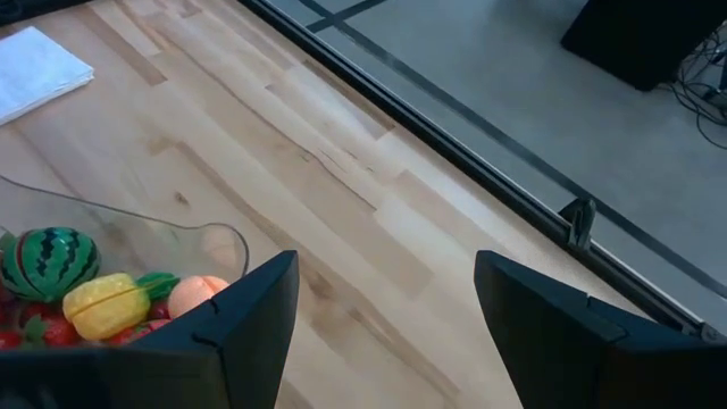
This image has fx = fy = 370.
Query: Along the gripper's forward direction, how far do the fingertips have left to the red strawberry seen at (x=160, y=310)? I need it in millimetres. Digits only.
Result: 161
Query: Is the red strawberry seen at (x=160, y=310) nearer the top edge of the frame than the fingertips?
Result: no
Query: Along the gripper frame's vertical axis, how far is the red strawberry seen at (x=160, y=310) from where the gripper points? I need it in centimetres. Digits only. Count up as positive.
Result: -13.7
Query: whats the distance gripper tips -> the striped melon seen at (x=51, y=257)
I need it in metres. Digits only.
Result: 0.303
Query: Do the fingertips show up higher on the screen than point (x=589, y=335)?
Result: yes
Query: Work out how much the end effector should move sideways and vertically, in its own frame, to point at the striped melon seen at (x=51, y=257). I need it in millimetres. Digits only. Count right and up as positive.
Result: [-249, -82]
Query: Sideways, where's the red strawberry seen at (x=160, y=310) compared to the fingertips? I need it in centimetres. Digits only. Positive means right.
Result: -17.9
